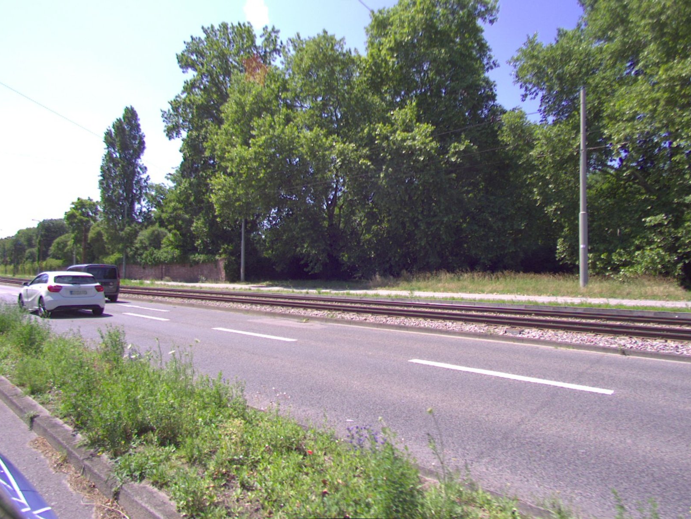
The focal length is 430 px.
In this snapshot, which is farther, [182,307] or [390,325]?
[182,307]

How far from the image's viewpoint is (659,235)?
2443cm

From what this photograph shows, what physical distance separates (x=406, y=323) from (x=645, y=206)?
21249mm

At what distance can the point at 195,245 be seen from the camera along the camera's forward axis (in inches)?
1739

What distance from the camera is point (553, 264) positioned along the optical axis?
120ft

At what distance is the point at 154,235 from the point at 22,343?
47382 millimetres

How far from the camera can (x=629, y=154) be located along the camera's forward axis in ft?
78.2

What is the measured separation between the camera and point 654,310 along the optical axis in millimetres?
13637

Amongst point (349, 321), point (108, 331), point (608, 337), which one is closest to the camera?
point (608, 337)

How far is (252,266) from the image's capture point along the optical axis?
4063 centimetres

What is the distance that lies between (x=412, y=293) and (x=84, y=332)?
16.8 metres

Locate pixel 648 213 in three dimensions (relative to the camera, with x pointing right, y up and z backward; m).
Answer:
(18.00, 2.66, -25.42)

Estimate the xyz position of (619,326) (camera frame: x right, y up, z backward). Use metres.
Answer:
(7.03, -1.67, -10.99)

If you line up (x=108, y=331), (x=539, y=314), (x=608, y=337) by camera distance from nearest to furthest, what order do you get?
(x=608, y=337) → (x=108, y=331) → (x=539, y=314)

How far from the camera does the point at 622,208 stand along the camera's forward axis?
26381mm

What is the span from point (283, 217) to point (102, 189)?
32315 mm

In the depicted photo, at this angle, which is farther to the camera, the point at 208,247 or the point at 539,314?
the point at 208,247

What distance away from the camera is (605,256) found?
84.0 feet

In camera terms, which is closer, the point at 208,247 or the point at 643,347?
the point at 643,347

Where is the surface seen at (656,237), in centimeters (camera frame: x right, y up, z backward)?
(1787, 121, -2466)

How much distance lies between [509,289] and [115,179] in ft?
184

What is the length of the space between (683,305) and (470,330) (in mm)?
9353

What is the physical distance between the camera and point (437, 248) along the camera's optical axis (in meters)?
33.7
